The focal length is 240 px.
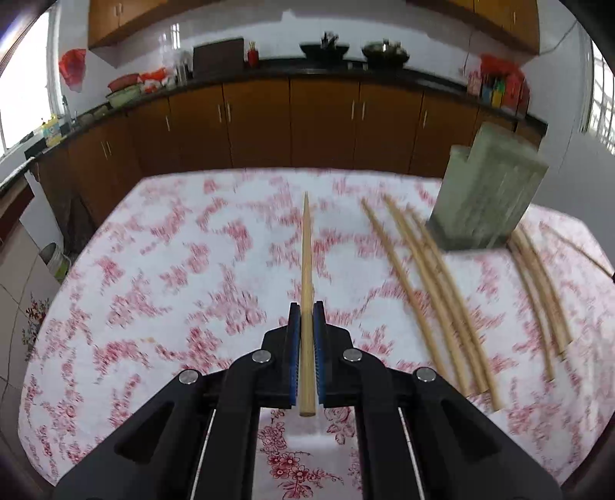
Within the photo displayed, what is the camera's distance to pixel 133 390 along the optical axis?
0.13 metres

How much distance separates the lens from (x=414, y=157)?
51.98 inches

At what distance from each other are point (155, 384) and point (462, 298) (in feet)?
0.94

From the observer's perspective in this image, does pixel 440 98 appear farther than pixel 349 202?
Yes

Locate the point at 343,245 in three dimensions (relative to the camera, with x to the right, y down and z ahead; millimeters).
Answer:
(38, -5, 248)

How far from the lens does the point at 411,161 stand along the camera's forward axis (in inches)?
52.80

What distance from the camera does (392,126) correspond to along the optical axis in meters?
1.19

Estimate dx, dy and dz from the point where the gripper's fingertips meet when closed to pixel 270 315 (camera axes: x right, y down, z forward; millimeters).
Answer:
(-30, 19, 58)

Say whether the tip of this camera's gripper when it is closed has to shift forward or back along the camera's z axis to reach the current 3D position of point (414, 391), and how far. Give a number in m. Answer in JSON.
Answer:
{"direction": "back", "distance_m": 0.072}

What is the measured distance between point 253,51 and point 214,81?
1.828 ft

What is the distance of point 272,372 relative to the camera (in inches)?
2.83

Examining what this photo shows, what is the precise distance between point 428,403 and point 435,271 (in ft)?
0.65

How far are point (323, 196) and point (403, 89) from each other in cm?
120.8

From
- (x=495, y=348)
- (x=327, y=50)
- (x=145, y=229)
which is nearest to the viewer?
(x=495, y=348)

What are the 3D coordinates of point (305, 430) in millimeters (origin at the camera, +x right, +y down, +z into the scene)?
(-1, 119, 124)

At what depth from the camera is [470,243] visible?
239 mm

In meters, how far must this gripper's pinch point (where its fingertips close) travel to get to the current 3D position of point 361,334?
0.07

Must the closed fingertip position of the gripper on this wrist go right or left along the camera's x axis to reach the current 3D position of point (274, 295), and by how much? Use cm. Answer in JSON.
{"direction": "left", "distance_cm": 2.8}

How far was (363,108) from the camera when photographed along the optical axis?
3.713 ft

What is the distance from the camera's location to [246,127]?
123.0 cm

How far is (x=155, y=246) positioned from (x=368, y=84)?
1300mm

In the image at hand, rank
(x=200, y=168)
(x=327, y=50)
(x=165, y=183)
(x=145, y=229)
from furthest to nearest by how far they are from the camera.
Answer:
(x=200, y=168)
(x=327, y=50)
(x=165, y=183)
(x=145, y=229)

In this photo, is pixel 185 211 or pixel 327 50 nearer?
pixel 185 211

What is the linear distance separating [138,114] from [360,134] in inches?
57.39

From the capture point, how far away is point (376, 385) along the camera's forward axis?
0.199 ft

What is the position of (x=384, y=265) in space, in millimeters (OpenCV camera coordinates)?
(78, 15, 229)

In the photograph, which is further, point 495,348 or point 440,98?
point 440,98
